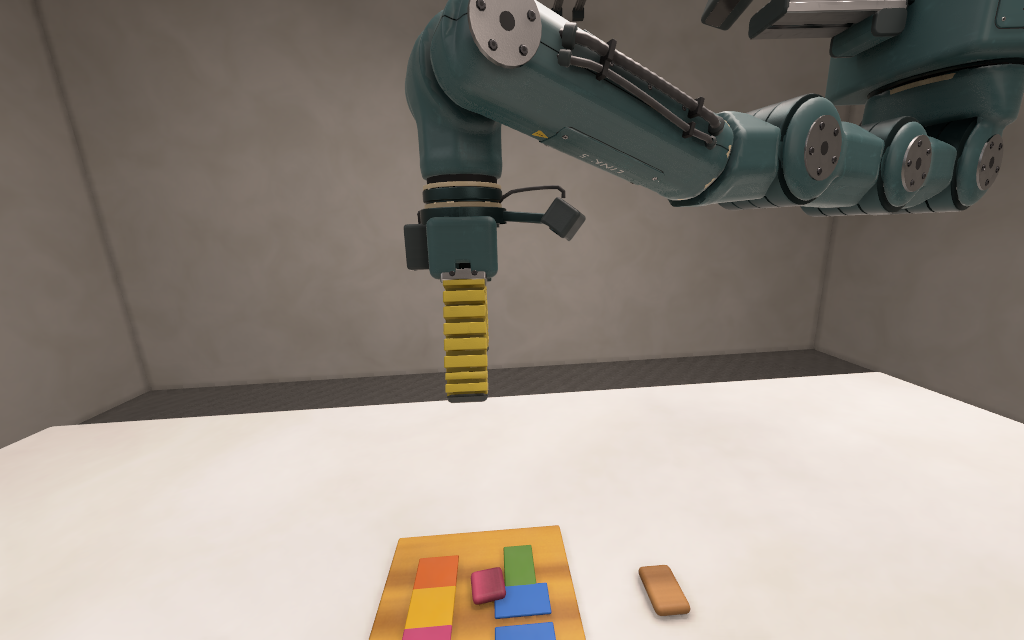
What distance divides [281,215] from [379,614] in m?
2.937

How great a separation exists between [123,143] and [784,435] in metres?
3.862

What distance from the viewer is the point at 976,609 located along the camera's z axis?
0.348m

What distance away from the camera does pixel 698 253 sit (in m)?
2.881

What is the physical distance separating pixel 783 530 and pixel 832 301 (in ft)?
10.964

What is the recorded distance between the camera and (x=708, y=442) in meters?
0.631

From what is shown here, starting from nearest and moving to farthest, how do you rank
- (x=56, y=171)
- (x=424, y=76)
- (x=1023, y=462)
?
1. (x=424, y=76)
2. (x=1023, y=462)
3. (x=56, y=171)

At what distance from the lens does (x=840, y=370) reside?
8.743 feet

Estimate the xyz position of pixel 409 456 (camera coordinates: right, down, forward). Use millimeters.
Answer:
(-175, 233, 631)

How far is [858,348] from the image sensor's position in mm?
2733

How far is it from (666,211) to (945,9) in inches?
100.95

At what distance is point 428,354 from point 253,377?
138.6 centimetres

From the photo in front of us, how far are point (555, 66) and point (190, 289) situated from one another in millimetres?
3483

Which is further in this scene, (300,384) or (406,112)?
(300,384)

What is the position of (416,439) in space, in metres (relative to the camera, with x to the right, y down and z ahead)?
(-0.176, 0.221, 0.682)

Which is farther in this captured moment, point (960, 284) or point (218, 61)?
point (218, 61)

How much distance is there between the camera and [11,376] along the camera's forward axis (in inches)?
81.70

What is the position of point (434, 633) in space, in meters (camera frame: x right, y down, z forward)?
(-0.071, 0.289, 0.340)

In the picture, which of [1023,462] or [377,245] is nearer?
[1023,462]

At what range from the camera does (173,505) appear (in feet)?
1.765

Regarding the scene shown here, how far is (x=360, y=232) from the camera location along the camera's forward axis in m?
2.706

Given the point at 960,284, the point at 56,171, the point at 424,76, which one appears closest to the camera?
the point at 424,76

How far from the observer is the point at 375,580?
0.406 m
